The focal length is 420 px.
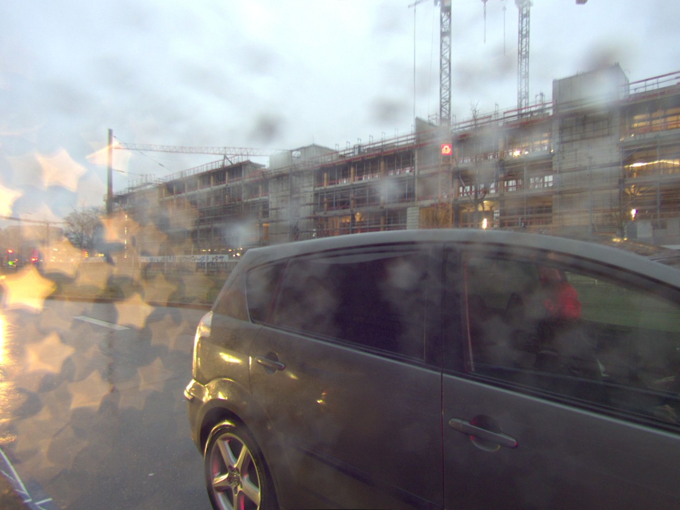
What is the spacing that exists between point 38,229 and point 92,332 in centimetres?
3611

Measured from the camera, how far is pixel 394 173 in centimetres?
5567

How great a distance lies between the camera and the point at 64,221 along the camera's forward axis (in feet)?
97.8

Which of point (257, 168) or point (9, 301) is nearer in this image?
point (9, 301)

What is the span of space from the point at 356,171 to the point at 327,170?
5.40m

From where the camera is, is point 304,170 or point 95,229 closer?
point 95,229

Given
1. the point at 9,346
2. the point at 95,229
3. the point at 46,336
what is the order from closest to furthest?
the point at 9,346, the point at 46,336, the point at 95,229

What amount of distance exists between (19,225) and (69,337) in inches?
1808

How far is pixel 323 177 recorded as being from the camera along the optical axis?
67.6 meters

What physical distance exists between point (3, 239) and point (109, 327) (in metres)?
54.6

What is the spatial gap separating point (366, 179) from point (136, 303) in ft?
176

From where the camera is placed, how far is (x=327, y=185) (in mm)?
63996

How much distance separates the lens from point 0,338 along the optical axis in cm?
800

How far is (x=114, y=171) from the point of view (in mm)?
27647

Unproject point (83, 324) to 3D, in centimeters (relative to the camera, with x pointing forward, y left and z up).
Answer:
(963, 577, -153)

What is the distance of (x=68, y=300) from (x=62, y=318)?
5.13 meters

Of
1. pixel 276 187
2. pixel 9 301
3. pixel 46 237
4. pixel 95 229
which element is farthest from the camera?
pixel 276 187

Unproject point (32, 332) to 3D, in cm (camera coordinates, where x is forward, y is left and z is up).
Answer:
(874, 627, -154)

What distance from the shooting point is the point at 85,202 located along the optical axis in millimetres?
30568

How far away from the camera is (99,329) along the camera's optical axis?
29.8ft

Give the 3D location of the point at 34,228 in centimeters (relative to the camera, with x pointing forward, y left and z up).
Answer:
(3699, 2633, 226)

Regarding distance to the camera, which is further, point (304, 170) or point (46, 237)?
point (304, 170)

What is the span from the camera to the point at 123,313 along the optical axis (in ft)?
38.5
